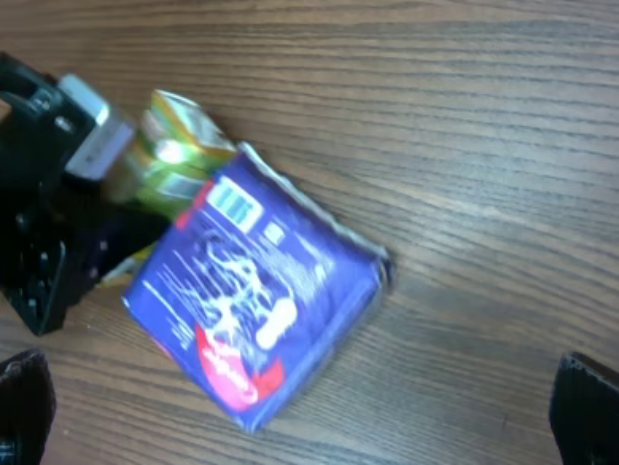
Tell me whether the purple packet at pixel (260, 281) sits left of the fingers. Reply YES or NO.
YES
What's the distance from the claw tips to the barcode at pixel (231, 201)? Use a full sentence.
The barcode at pixel (231, 201) is located 218 millimeters from the end effector's fingertips.
Would moving the gripper 70 millimeters in its pointing direction leave it still before the purple packet at pixel (260, 281)? Reply YES or NO.
YES
